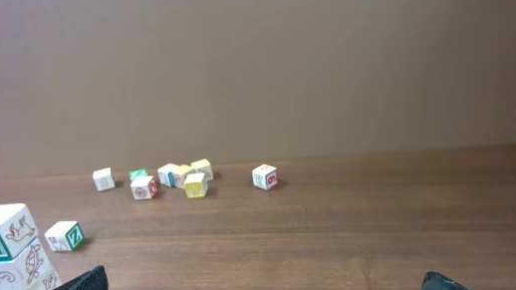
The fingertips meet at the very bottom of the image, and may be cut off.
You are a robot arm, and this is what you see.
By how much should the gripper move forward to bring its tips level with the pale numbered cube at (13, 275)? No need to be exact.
4 in
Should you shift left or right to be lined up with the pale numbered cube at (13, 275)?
left
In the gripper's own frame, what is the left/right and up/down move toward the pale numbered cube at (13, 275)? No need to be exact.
left: 7 in / down: 4 in
